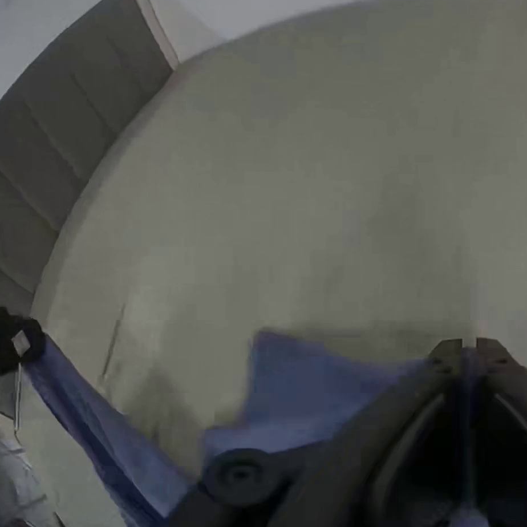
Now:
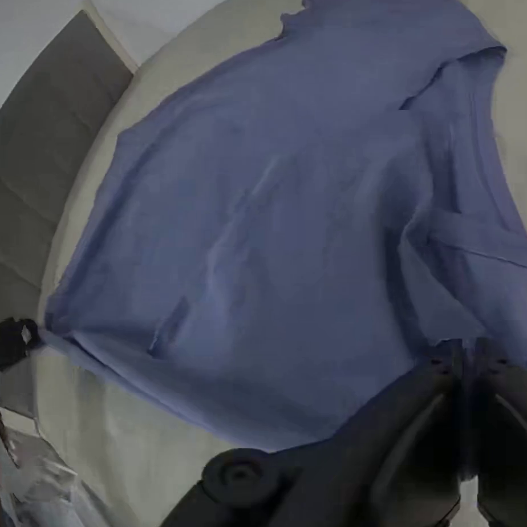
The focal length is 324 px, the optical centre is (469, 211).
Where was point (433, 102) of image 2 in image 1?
out of view
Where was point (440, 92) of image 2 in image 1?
out of view
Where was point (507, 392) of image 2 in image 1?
on the gripper
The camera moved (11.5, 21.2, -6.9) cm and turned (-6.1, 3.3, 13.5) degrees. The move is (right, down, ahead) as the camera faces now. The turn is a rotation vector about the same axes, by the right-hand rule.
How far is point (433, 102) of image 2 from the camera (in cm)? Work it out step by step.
Same point in image 1: out of view, so can't triangulate
Estimated depth ≈ 23.9 cm
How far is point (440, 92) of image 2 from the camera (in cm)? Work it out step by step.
Same point in image 1: out of view, so can't triangulate
Estimated depth ≈ 24.2 cm
